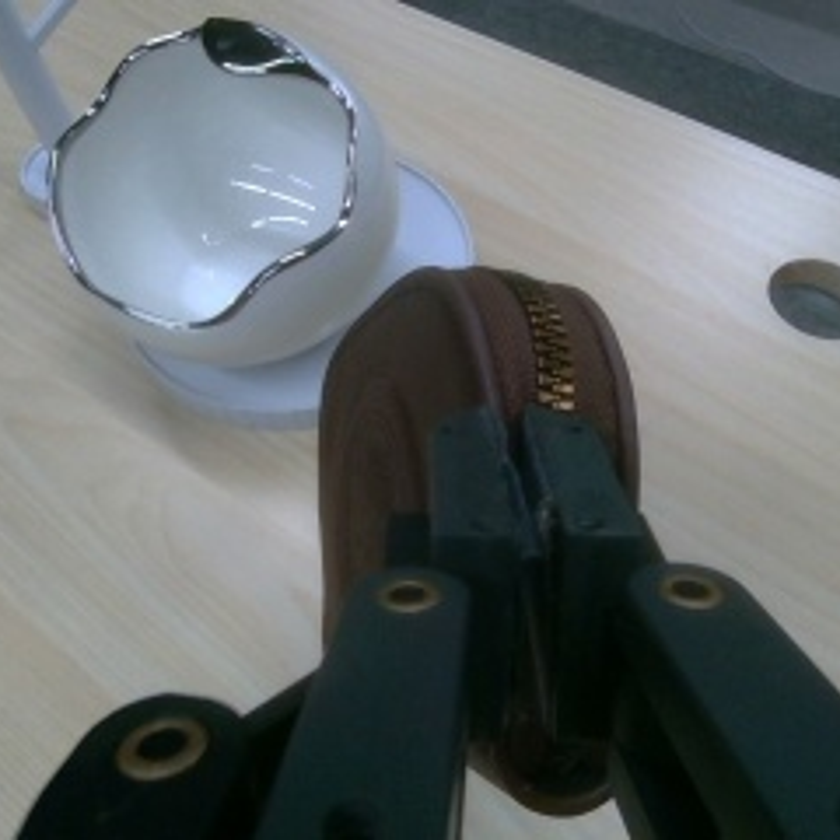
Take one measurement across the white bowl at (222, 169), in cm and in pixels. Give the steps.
Actual span ≈ 11.8 cm
Opposite edges: (112, 315), (343, 85)
Apparent span = √((343 − 112)² + (315 − 85)²) = 326 px
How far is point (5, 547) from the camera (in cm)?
30.5
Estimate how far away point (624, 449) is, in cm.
12.6
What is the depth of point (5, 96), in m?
0.46
